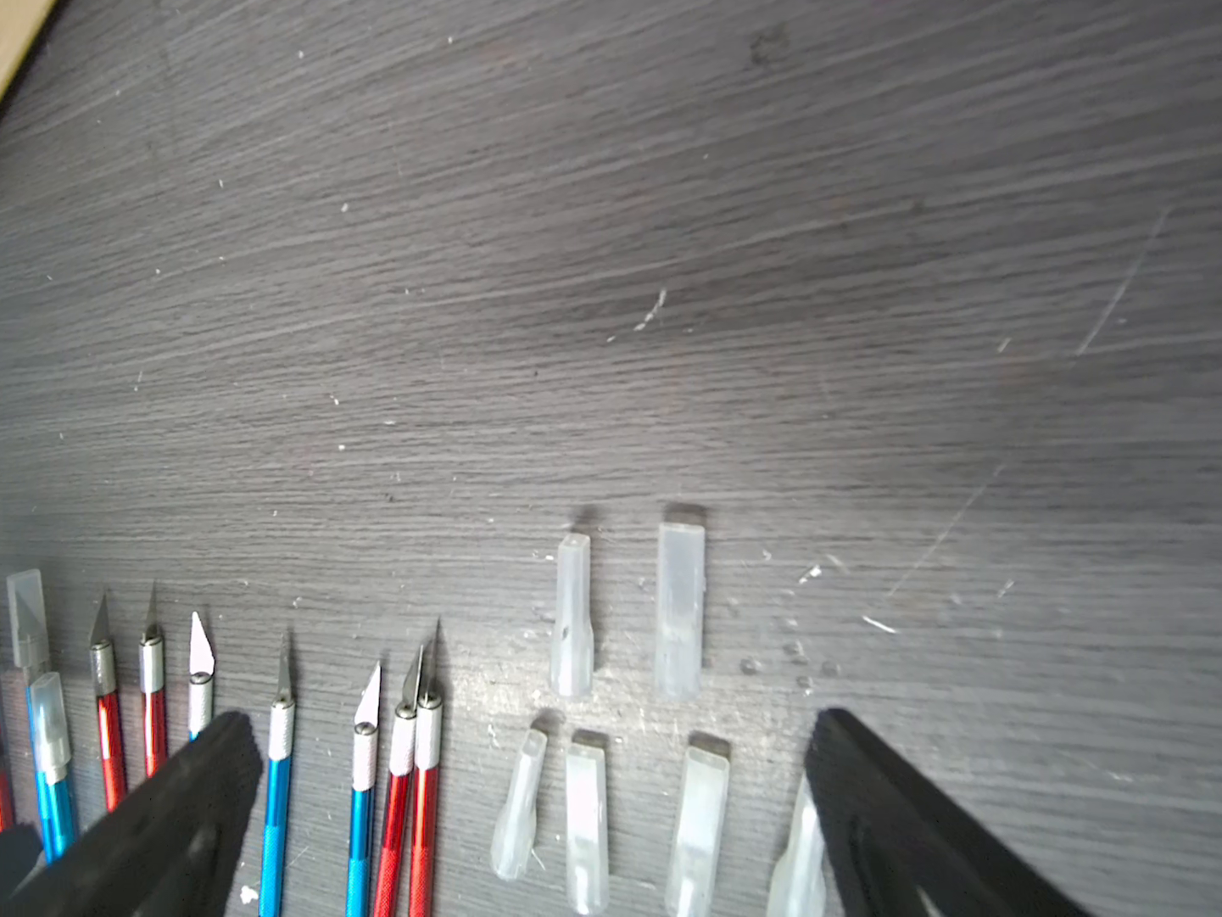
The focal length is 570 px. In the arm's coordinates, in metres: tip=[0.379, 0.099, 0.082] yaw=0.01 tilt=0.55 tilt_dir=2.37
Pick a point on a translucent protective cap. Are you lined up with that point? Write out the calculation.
Translucent protective cap: at (575, 635)
Where the gripper would land: (650, 586)
Error right in the image ~ -0.019 m
Error up in the image ~ -0.013 m
Image right, in the arm's axes = (cos(yaw), sin(yaw)) = (cos(0.01), sin(0.01)) = (1.000, 0.010)
Image up, in the arm's axes = (-sin(yaw), cos(yaw)) = (-0.010, 1.000)
Move = error right * image right + error up * image up = -0.019 * (1.000, 0.010) + (-0.013) * (-0.010, 1.000) = (-0.019, -0.013) m
Goal = tip + move = (0.379, 0.099) + (-0.019, -0.013) = (0.360, 0.086) m
Length of the move = sqrt((-0.019)**2 + (-0.013)**2) = 0.023 m
Lined up (within 0.02 m)? 0.023 >= 0.02, so no
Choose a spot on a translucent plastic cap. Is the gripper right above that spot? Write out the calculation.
Translucent plastic cap: at (683, 540)
Where the gripper would land: (650, 586)
Error right in the image ~ 0.010 m
Error up in the image ~ 0.015 m
Image right, in the arm's axes = (cos(yaw), sin(yaw)) = (cos(0.01), sin(0.01)) = (1.000, 0.010)
Image up, in the arm's axes = (-sin(yaw), cos(yaw)) = (-0.010, 1.000)
Move = error right * image right + error up * image up = 0.010 * (1.000, 0.010) + 0.015 * (-0.010, 1.000) = (0.010, 0.015) m
Goal = tip + move = (0.379, 0.099) + (0.010, 0.015) = (0.389, 0.114) m
Length of the move = sqrt(0.010**2 + 0.015**2) = 0.018 m
Lined up (within 0.02 m)? 0.018 < 0.02, so yes
